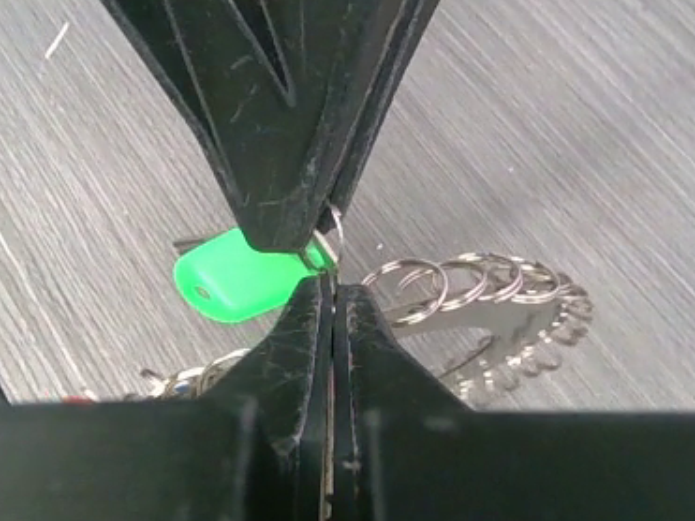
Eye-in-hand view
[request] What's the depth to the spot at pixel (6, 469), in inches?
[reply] Roughly 1.3 in from the viewpoint.
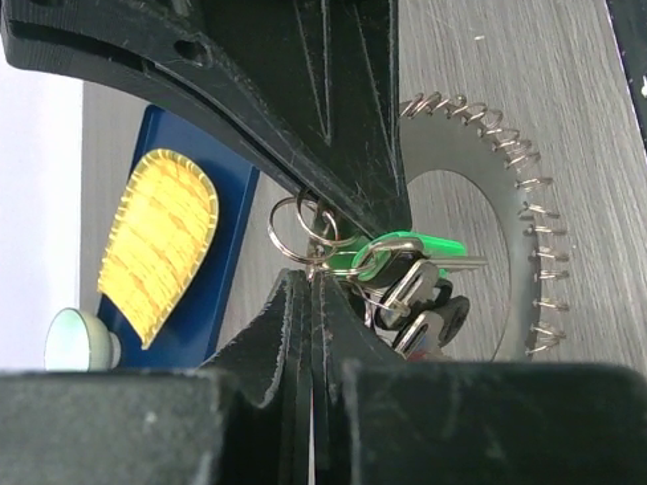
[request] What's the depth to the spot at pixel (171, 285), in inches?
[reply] Roughly 23.6 in from the viewpoint.
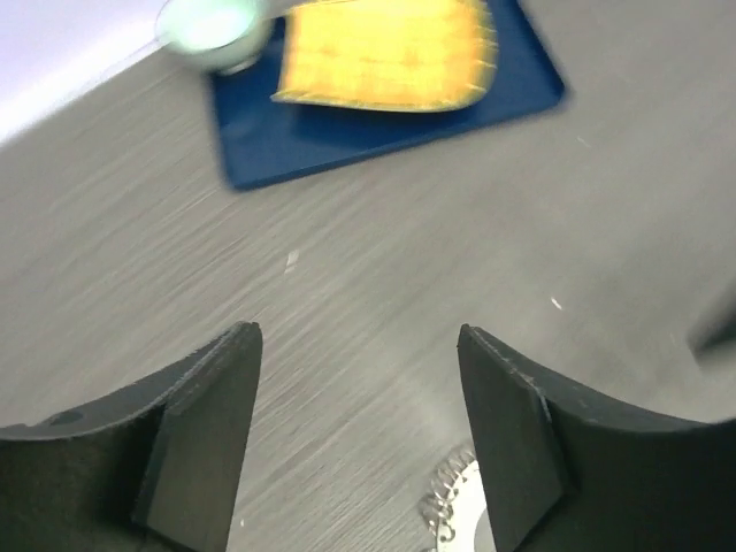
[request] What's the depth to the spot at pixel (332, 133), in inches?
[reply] Roughly 18.4 in from the viewpoint.
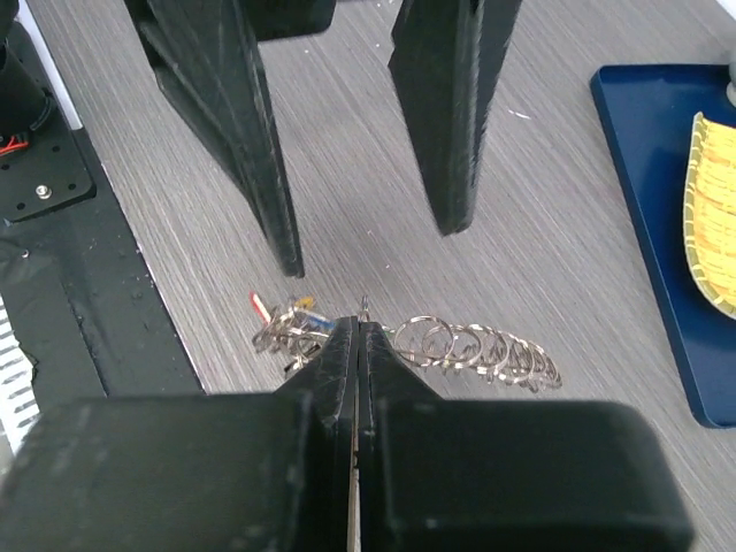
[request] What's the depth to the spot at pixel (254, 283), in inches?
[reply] Roughly 14.3 in from the viewpoint.
